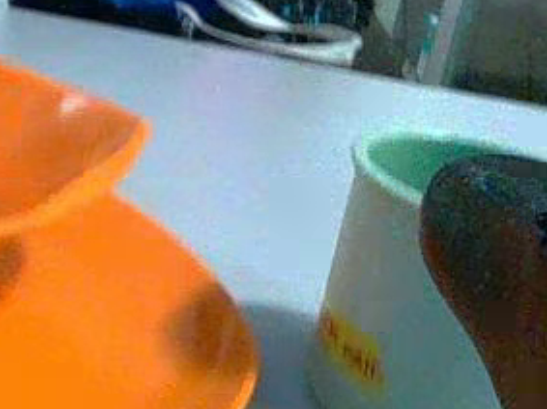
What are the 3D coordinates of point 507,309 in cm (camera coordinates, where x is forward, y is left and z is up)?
(9.0, -2.5, -1.1)

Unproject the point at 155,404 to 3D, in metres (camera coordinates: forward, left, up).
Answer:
(0.213, 0.032, -0.054)

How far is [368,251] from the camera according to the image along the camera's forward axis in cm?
22.0

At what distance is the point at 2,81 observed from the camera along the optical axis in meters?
0.294

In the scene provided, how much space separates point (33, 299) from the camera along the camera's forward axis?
24.8 centimetres

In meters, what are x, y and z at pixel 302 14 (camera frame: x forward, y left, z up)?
(0.897, -0.032, 0.218)

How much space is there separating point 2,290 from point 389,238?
125 millimetres

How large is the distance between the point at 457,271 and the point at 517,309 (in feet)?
0.044

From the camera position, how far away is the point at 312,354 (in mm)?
251

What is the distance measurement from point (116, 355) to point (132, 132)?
0.229ft

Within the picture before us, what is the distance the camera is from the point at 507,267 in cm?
8.9

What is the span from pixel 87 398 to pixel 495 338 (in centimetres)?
14.6

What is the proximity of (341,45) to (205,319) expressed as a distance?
55.9 centimetres

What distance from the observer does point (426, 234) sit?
10.9cm

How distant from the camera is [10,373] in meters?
0.215

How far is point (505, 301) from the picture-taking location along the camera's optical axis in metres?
0.091

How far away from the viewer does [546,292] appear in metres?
0.082
